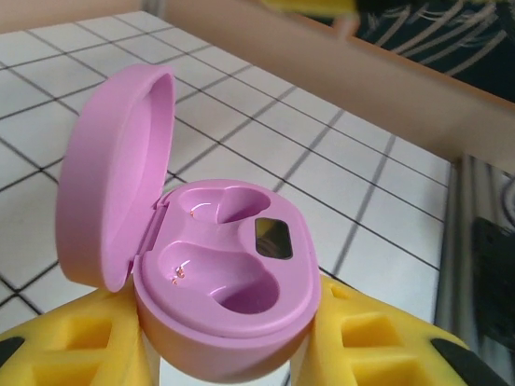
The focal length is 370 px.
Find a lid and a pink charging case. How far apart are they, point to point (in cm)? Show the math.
Lid: at (103, 197), depth: about 6.1 cm
Pink charging case: at (217, 253), depth: about 8.2 cm
Gap in the image plane: about 2.4 cm
Depth gap = 8.2 - 6.1 = 2.1 cm
Total distance = sqrt(gap in the image plane^2 + depth gap^2) = sqrt(2.4^2 + 2.1^2) = 3.2 cm
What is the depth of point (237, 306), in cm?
7.8
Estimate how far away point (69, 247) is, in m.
0.07
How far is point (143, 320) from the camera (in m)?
0.07
